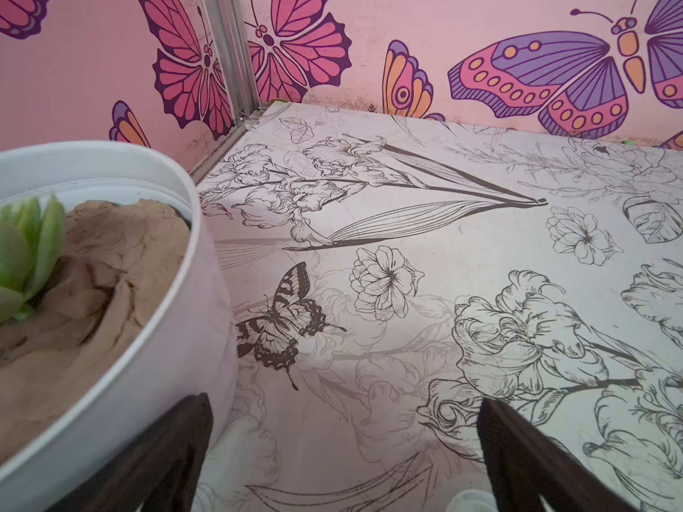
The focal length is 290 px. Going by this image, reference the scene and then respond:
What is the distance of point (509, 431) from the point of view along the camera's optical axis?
80 mm

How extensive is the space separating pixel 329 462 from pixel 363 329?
7.2cm

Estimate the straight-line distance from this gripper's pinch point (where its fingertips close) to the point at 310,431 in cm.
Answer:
7.6

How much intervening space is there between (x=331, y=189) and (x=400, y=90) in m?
0.21

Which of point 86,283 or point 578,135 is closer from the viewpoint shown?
point 86,283

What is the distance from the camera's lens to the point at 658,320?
19.3 centimetres

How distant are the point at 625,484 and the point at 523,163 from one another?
0.27m

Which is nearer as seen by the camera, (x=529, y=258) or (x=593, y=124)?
(x=529, y=258)

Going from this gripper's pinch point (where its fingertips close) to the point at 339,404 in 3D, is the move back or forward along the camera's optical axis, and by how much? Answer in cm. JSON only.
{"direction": "forward", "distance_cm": 7.0}

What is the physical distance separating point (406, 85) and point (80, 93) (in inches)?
14.01

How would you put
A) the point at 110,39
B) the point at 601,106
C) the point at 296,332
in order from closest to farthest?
1. the point at 296,332
2. the point at 110,39
3. the point at 601,106

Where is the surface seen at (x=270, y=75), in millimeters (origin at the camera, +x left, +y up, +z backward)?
(107, 257, -434)

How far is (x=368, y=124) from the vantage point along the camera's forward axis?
37.0cm

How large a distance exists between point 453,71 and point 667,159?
0.25m

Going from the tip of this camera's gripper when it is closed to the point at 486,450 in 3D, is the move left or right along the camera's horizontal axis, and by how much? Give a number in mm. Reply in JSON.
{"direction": "right", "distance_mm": 46}

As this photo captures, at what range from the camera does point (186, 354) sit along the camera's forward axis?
0.09 m

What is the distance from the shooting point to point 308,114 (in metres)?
0.39

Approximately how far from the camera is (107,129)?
275 mm

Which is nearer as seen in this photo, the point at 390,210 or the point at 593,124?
the point at 390,210

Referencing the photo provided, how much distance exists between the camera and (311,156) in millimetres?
326

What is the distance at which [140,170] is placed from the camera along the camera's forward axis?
0.403ft

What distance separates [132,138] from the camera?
0.30 m

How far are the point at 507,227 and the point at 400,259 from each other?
104 millimetres

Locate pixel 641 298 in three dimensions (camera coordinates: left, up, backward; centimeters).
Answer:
(-21.6, -2.8, -20.3)

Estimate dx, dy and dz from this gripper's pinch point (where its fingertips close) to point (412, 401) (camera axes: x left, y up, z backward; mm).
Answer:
(-39, -29, -69)

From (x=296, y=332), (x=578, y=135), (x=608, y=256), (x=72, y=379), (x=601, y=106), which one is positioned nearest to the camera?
(x=72, y=379)

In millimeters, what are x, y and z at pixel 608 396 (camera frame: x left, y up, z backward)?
(-154, -76, -165)
